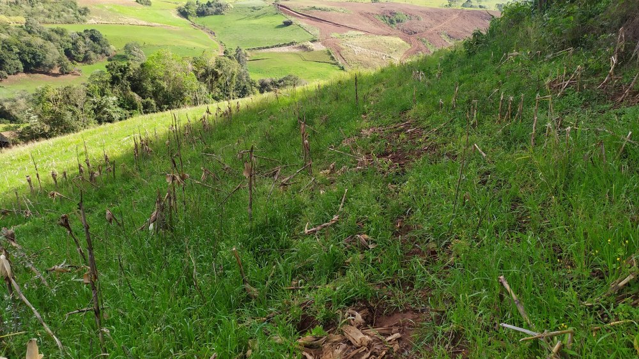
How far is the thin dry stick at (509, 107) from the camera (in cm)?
427.0
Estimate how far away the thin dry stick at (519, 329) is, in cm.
154.1
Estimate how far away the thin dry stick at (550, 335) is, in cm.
149.9
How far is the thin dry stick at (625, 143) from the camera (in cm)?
276.0
